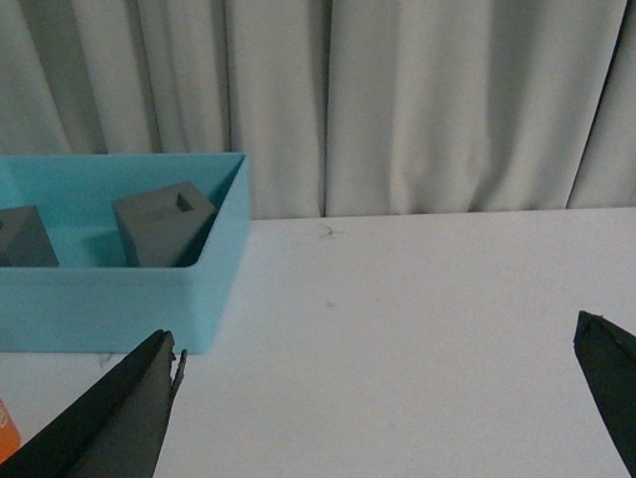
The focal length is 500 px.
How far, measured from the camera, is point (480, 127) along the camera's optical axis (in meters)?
0.602

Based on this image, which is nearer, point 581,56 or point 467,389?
point 467,389

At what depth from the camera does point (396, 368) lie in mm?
446

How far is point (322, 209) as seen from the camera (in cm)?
67.0

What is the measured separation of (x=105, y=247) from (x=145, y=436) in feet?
1.878

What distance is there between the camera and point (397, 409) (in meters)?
0.409

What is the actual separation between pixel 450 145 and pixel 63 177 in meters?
0.477

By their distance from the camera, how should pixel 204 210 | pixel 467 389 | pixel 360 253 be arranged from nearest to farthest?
1. pixel 467 389
2. pixel 204 210
3. pixel 360 253

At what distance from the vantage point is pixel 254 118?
1.881ft

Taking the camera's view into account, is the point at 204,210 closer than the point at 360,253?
Yes

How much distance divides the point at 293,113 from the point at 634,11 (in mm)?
378

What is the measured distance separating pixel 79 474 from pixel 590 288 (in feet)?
1.853

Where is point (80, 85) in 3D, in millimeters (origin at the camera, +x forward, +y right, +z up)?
(567, -276, 178)

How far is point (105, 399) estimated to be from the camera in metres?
0.078

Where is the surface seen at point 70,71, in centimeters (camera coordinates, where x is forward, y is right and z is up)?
(55.8, -28.3, 19.1)

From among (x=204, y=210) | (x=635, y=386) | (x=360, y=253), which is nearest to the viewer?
(x=635, y=386)

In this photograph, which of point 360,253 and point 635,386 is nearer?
point 635,386

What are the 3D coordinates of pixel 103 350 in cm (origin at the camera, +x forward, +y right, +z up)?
(45.7, -19.7, -10.3)

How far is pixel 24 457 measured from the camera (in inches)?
2.66

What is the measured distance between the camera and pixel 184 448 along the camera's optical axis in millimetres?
383

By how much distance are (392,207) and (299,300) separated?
0.684 ft

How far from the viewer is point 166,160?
1.928 ft

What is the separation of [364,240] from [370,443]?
280 mm
